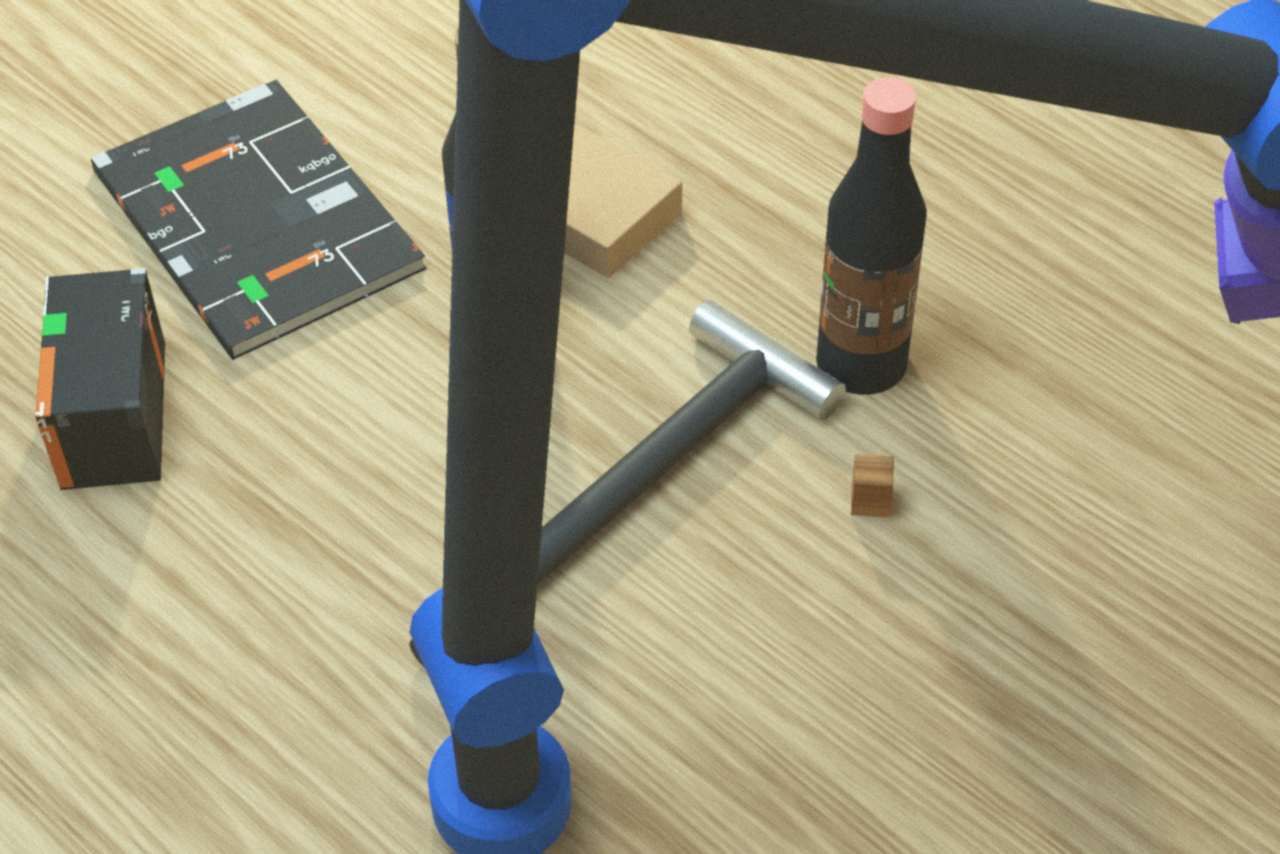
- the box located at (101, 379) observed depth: 1.3 meters
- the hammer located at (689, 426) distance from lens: 1.4 meters
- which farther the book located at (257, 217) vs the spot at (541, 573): The book located at (257, 217)
